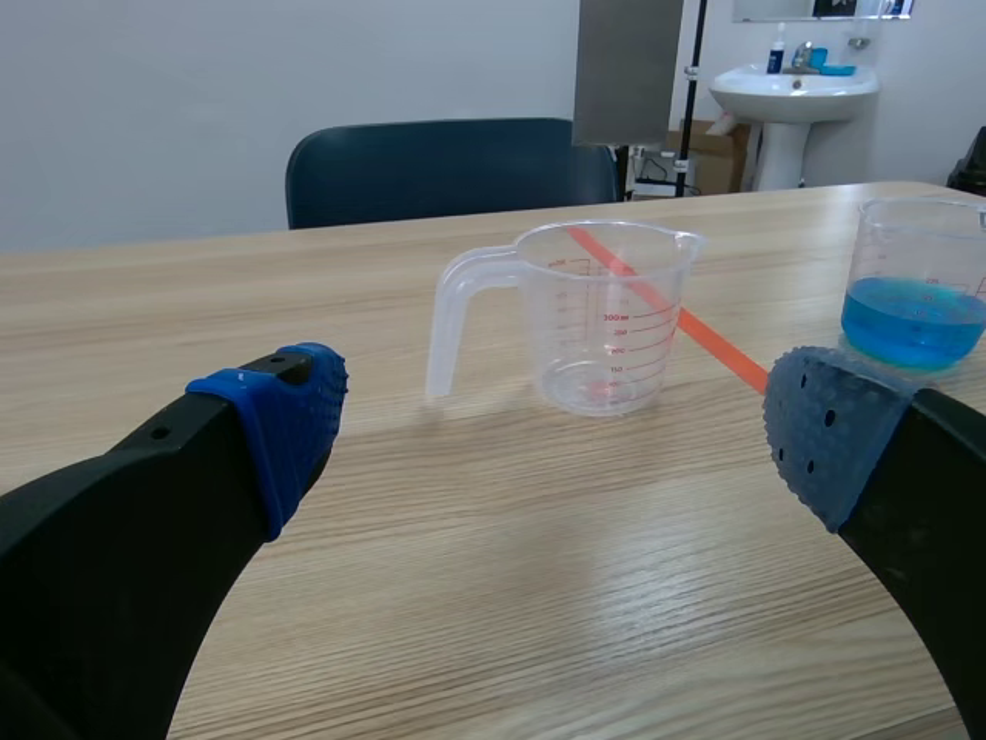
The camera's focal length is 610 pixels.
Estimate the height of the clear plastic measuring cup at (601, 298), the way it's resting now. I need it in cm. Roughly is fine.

The clear plastic measuring cup at (601, 298) rises 9 centimeters from the tabletop.

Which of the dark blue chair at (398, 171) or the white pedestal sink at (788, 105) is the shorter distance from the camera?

In the comparison between the dark blue chair at (398, 171) and the white pedestal sink at (788, 105), the closer to the camera is the dark blue chair.

